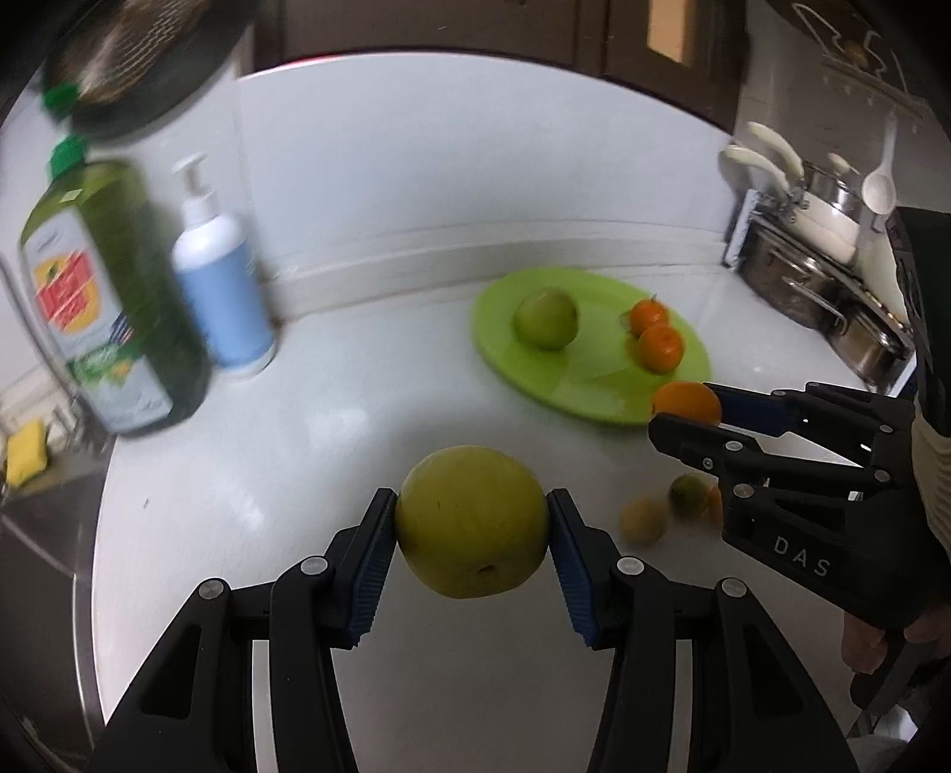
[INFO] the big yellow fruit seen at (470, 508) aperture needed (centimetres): 4.4
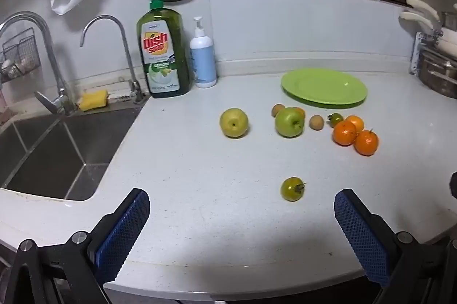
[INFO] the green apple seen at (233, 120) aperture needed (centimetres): 4.8
